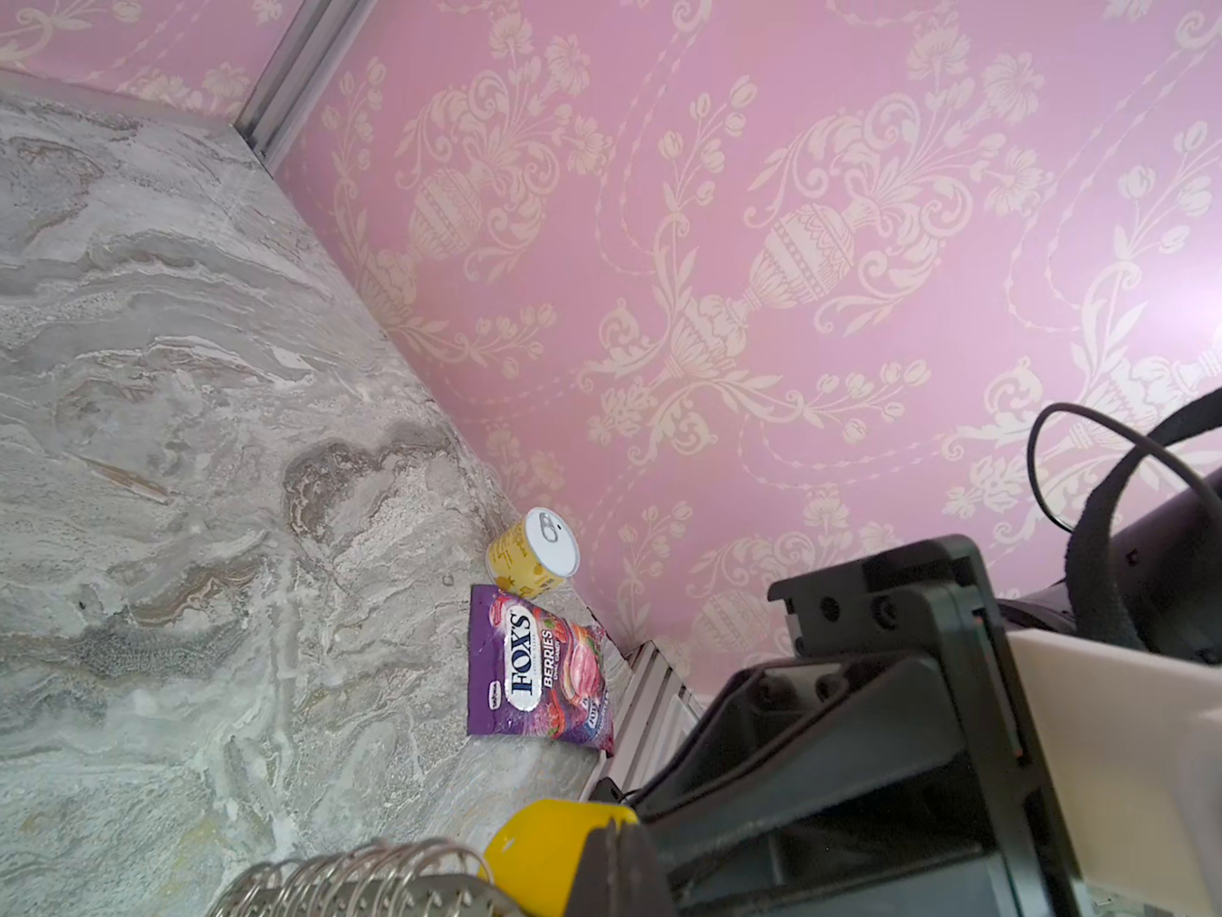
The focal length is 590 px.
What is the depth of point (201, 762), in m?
0.341
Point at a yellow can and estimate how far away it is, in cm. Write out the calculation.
Position in the image: (531, 555)
Opposite edges: (492, 576), (571, 531)
Span in pixels = √((571 - 492)² + (576 - 531)²) = 91 px
Physical span ≈ 9.1 cm
Depth = focal length · physical span / span in pixels = 590 · 9.1 / 91 = 59.0 cm
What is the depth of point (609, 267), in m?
0.631
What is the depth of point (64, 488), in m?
0.354
